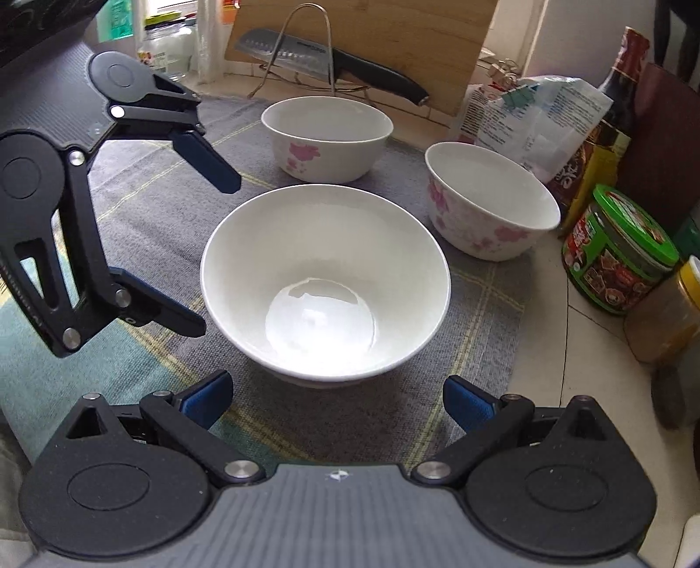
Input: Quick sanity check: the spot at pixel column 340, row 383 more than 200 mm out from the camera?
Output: no
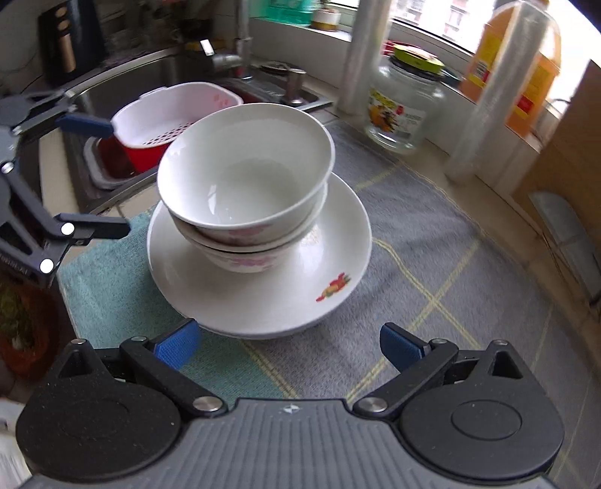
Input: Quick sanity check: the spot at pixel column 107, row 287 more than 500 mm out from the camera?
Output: no
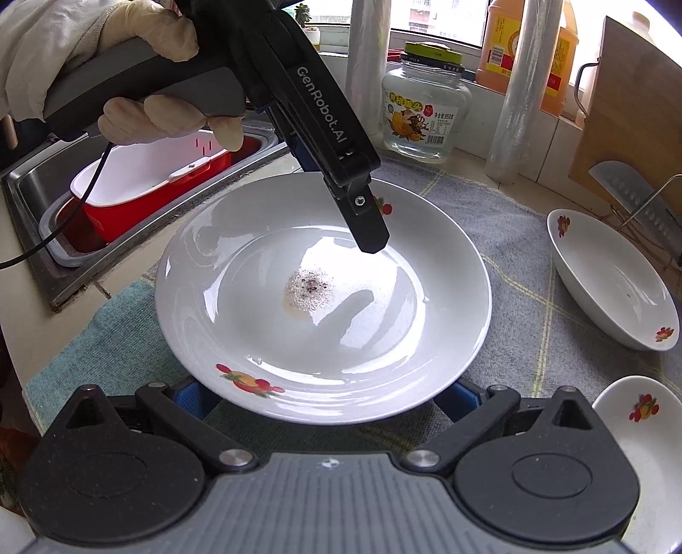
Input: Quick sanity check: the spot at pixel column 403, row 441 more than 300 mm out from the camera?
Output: no
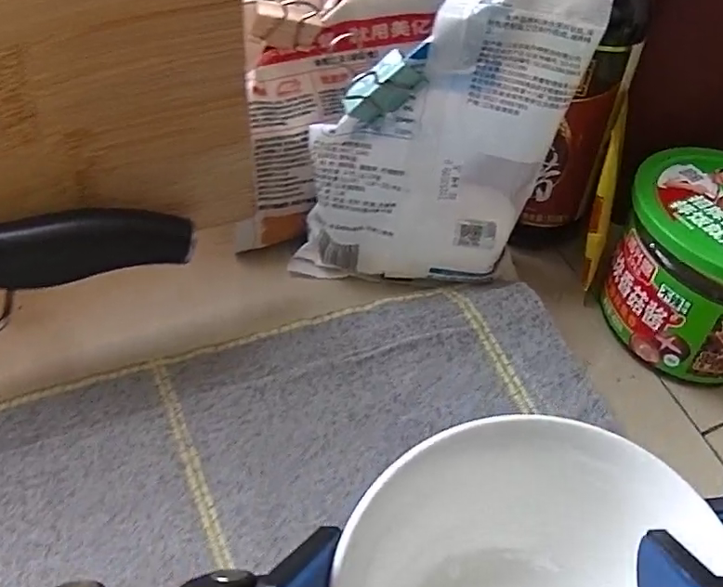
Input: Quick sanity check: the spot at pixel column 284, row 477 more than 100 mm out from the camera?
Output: yes
